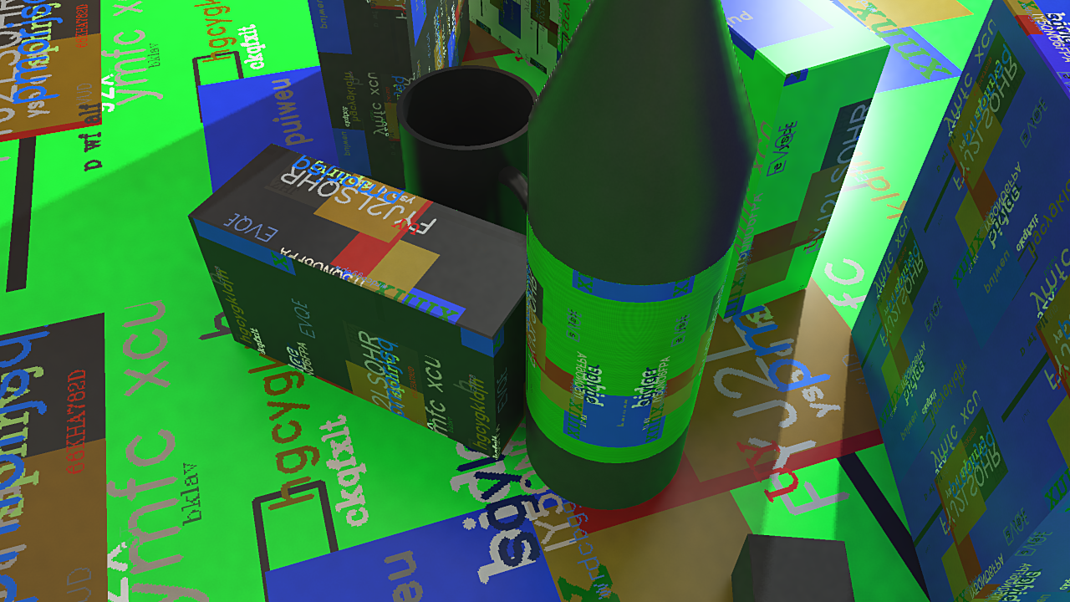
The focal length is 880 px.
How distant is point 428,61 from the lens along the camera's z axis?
0.53 m

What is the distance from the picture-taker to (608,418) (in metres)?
0.35

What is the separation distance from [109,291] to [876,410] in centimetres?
41.5

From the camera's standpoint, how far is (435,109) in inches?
18.69

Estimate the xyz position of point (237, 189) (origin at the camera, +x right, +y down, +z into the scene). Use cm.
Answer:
(-13.9, -5.2, 41.4)

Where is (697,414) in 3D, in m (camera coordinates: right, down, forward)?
(0.081, 0.057, 0.441)

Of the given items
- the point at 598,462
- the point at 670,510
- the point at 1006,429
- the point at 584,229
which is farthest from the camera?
the point at 670,510

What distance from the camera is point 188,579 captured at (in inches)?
14.97

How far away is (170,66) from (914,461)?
555 millimetres

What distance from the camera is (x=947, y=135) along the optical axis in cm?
36.9

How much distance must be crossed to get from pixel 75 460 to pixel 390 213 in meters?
0.19

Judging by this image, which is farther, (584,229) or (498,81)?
(498,81)

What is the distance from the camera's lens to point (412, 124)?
1.524 feet

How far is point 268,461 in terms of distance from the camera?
1.378 ft

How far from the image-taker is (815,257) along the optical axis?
480mm

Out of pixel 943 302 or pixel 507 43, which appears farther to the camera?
pixel 507 43

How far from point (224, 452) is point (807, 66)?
0.32 meters
